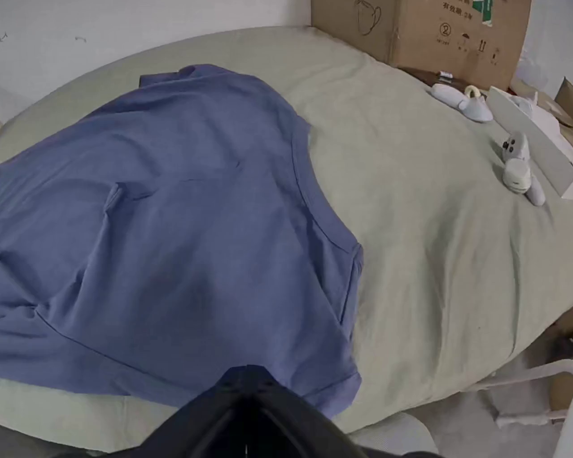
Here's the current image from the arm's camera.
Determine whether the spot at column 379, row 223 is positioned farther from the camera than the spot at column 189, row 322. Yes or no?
Yes
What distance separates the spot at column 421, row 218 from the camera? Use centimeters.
22.4
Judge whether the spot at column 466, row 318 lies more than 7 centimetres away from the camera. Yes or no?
Yes
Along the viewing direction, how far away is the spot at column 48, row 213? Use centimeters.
21.2
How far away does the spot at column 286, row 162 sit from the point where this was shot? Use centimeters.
25.6
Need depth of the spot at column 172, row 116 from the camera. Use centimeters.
30.6
